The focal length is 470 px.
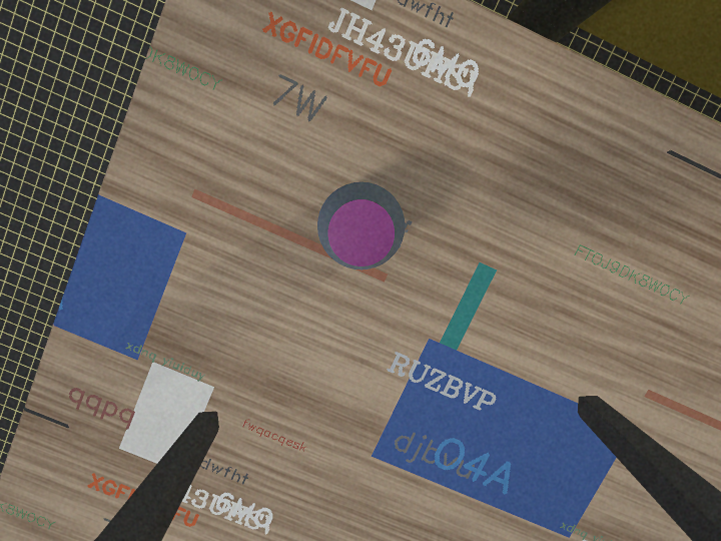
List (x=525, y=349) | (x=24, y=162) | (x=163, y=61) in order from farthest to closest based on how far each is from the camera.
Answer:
(x=24, y=162) > (x=525, y=349) > (x=163, y=61)

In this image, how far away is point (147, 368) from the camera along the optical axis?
0.36 metres

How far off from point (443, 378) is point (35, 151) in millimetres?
1081

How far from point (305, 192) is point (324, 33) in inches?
4.26

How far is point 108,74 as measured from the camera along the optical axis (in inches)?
39.59

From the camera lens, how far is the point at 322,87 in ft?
1.07

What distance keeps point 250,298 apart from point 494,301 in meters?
0.18

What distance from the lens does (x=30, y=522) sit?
38.5 centimetres

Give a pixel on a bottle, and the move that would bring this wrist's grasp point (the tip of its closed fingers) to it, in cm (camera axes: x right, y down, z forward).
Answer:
[361,225], offset (-1.1, -6.1, 7.5)

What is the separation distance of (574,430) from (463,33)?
30.8cm

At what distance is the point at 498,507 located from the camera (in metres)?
0.38

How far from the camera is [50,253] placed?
1.07 m

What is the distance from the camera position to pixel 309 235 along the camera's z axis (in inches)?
13.58

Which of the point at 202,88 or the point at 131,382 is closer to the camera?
the point at 202,88

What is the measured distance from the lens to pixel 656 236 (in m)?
0.34

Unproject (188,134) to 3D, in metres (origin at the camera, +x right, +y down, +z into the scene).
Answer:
(-0.121, -0.096, 0.333)

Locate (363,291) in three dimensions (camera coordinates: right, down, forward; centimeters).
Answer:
(0.2, 1.5, 35.2)

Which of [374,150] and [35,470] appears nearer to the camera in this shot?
[374,150]
